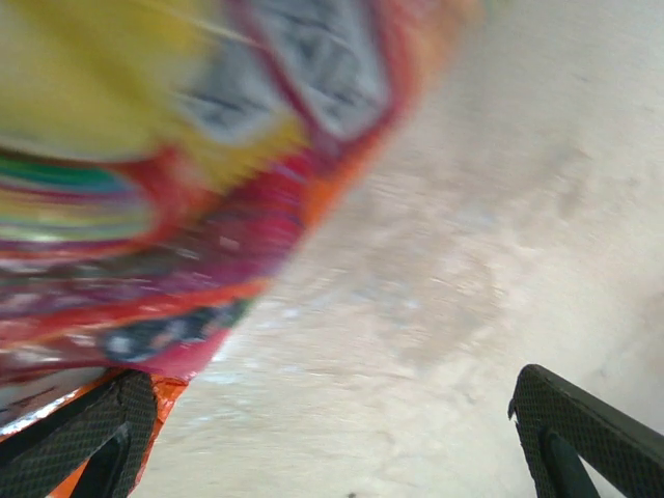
**Question:** Quick one: the point at 616,215 nearer the lens than the point at 263,237? Write 1 for yes and 0 for no.
**Answer:** 0

**Question:** Seen from the camera, which is farther off, the point at 436,357 or the point at 490,135?
**Answer:** the point at 436,357

**Question:** Depth-wise, the point at 215,369 or the point at 500,329: which comes first?
**Answer:** It looks like the point at 215,369 is nearer.

**Question:** What's the camera's distance to the point at 189,119? In mm, please.
**Answer:** Close to 72 millimetres.

